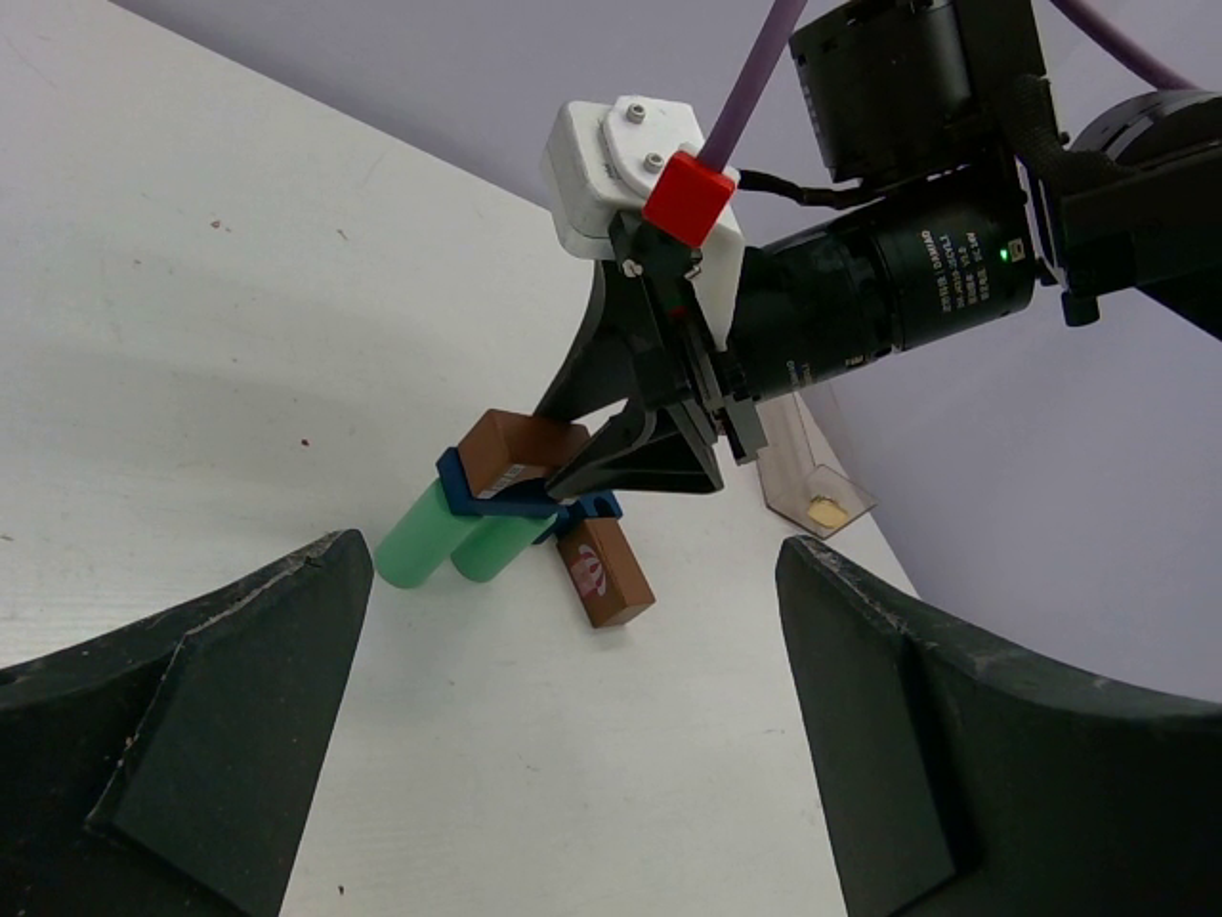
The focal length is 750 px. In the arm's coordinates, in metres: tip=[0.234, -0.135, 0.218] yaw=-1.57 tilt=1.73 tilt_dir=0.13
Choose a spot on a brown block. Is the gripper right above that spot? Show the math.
Brown block: at (596, 553)
Where the gripper would land: (209, 881)
Error right in the picture ~ 0.133 m
Error up in the picture ~ 0.207 m
Picture right, in the arm's axes = (cos(yaw), sin(yaw)) = (cos(-1.57), sin(-1.57)) = (0.001, -1.000)
Picture up, in the arm's axes = (-sin(yaw), cos(yaw)) = (1.000, 0.001)
Move = error right * picture right + error up * picture up = 0.133 * (0.001, -1.000) + 0.207 * (1.000, 0.001) = (0.207, -0.133) m
New position = tip + move = (0.234, -0.135) + (0.207, -0.133) = (0.441, -0.268) m
Distance to move = sqrt(0.207**2 + (-0.133)**2) = 0.246 m
Lined up (within 0.02 m)? 0.246 >= 0.02, so no
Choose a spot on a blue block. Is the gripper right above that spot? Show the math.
Blue block: at (524, 501)
Where the gripper would land: (209, 881)
Error right in the picture ~ 0.055 m
Error up in the picture ~ 0.159 m
Picture right, in the arm's axes = (cos(yaw), sin(yaw)) = (cos(-1.57), sin(-1.57)) = (0.001, -1.000)
Picture up, in the arm's axes = (-sin(yaw), cos(yaw)) = (1.000, 0.001)
Move = error right * picture right + error up * picture up = 0.055 * (0.001, -1.000) + 0.159 * (1.000, 0.001) = (0.159, -0.055) m
New position = tip + move = (0.234, -0.135) + (0.159, -0.055) = (0.393, -0.190) m
Distance to move = sqrt(0.159**2 + (-0.055)**2) = 0.168 m
Lined up (within 0.02 m)? 0.168 >= 0.02, so no
